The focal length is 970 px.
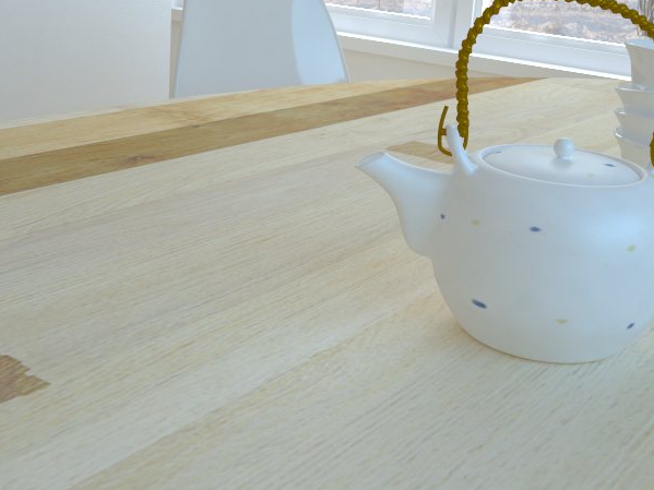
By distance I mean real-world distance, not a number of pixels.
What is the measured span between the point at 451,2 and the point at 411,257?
286cm

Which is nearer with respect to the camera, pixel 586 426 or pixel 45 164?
pixel 586 426

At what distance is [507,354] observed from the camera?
1.87 feet

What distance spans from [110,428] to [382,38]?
3.25 meters

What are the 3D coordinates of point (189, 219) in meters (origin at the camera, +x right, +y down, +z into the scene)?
(-0.11, -0.02, 0.77)

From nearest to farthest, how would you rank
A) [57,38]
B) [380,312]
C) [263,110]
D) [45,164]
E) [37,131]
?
1. [380,312]
2. [45,164]
3. [37,131]
4. [263,110]
5. [57,38]

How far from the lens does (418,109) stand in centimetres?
129

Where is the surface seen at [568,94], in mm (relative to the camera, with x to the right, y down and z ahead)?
(382, -238, 1498)

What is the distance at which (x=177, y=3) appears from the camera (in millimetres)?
4183

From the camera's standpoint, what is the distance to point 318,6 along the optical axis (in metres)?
1.91

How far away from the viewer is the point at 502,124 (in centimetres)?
122

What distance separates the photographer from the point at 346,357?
0.55 m

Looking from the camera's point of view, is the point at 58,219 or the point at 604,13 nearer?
the point at 58,219

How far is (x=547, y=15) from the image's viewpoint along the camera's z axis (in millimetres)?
3240

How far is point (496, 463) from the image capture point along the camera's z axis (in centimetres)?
46

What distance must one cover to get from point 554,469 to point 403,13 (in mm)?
3275

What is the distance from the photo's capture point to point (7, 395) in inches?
19.4

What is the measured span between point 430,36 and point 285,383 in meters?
3.11

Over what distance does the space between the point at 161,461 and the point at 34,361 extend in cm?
12

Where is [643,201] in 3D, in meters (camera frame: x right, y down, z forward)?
(0.18, -0.02, 0.53)

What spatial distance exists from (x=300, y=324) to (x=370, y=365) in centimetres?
6

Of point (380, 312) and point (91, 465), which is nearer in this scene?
point (91, 465)

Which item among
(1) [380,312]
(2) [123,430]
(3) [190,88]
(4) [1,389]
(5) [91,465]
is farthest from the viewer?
(3) [190,88]
